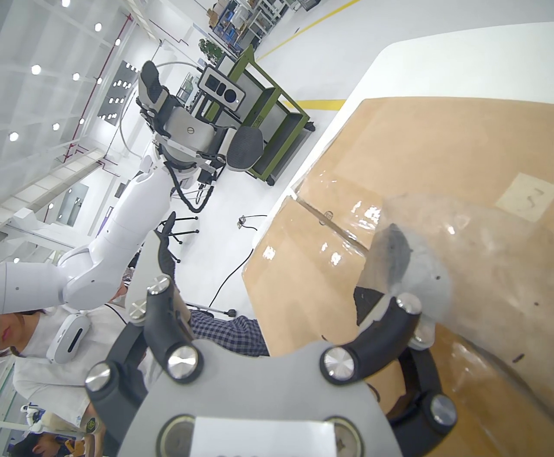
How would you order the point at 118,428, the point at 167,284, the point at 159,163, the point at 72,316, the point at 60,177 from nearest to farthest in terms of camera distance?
the point at 118,428 < the point at 167,284 < the point at 159,163 < the point at 72,316 < the point at 60,177

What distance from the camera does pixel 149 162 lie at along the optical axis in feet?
1.146

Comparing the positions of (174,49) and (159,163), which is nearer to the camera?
(159,163)

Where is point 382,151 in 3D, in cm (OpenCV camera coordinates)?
(8.6, -5.2, 15.4)

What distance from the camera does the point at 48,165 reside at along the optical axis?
4.714 metres

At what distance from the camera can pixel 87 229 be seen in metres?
5.064

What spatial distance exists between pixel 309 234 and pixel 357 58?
2177 millimetres

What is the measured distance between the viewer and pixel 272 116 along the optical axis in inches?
71.48

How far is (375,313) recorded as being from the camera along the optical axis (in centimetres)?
7.0

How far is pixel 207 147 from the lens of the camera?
26.4 centimetres

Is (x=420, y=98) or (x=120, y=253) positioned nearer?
(x=420, y=98)

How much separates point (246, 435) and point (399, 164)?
16.0 centimetres

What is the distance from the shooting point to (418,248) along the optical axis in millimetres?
75

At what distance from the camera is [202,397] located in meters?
0.050

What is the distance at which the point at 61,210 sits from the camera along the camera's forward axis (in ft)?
15.786

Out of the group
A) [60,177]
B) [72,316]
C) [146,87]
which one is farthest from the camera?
[60,177]

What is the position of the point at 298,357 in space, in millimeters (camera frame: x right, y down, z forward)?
(8, 40, 58)

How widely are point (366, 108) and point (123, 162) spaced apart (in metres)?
6.736

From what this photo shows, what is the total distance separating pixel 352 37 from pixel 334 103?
899mm

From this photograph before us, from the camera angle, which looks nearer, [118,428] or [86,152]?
[118,428]

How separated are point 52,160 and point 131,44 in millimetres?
3507

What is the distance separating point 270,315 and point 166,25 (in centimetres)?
698.8

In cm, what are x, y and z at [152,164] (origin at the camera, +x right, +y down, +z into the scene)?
(-19.7, -9.2, 34.2)
